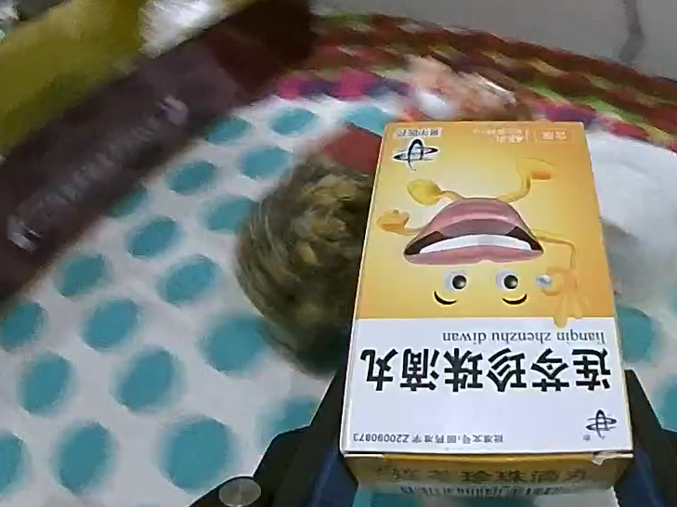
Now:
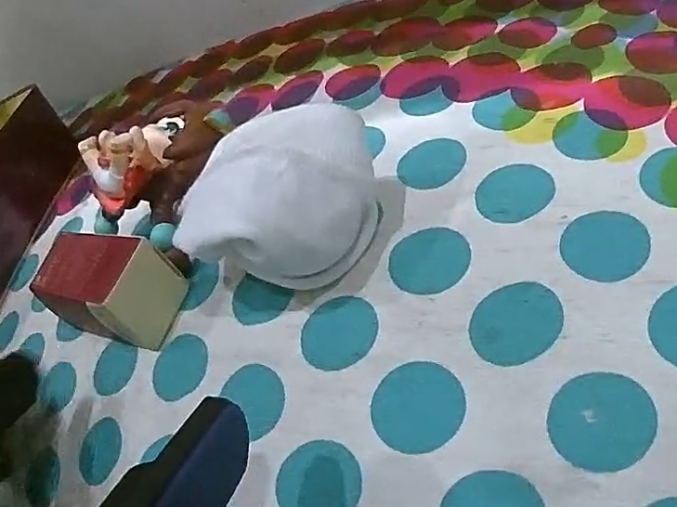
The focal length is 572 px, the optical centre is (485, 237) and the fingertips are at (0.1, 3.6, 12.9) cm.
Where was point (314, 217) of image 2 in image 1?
[658, 241]
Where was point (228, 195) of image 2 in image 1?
[629, 194]
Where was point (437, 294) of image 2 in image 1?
out of view
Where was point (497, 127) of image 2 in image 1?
out of view
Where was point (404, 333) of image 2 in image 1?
out of view
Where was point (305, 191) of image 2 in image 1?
[662, 219]
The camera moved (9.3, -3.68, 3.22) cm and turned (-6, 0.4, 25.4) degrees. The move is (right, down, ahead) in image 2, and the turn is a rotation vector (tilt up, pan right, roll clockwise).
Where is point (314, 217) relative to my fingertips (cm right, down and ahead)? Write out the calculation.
Match in image 1: (658, 241)
Lens distortion: small
Corrected for the turn = (658, 241) rotated by (6, -0.4, -25.4) degrees = (627, 108)
Parallax in x = 627 - 314 = 313 px
Pixels from centre = 627 - 485 = 142 px
Depth = (focal length × move right - pixels from centre × move ahead) / parallax = (572 × 9.3 - 142 × 3.22) / 313 = (5319.6 - 457.24) / 313 = 4862.36 / 313 = 15.5 cm
Right of the camera ≈ -4.8 cm
Down from the camera ≈ -0.6 cm
From the fingertips = (right, down, depth) - fingertips = (-4.8, -0.6, 15.5) - (0.1, 3.6, 12.9) = (-4.9, -4.2, 2.6) cm
Between the fingers? no
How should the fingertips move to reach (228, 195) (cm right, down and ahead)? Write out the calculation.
Match in image 1: (629, 194)
Lens distortion: significant, but it mostly cancels in the depth
Corrected for the turn = (629, 194) rotated by (6, -0.4, -25.4) degrees = (581, 77)
Parallax in x = 581 - 228 = 353 px
Pixels from centre = 581 - 485 = 96 px
Depth = (focal length × move right - pixels from centre × move ahead) / parallax = (572 × 9.3 - 96 × 3.22) / 353 = (5319.6 - 309.12) / 353 = 5010.48 / 353 = 14.2 cm
Right of the camera ≈ -6.9 cm
Down from the camera ≈ -1.1 cm
From the fingertips = (right, down, depth) - fingertips = (-6.9, -1.1, 14.2) - (0.1, 3.6, 12.9) = (-7.0, -4.7, 1.3) cm
Between the fingers? no
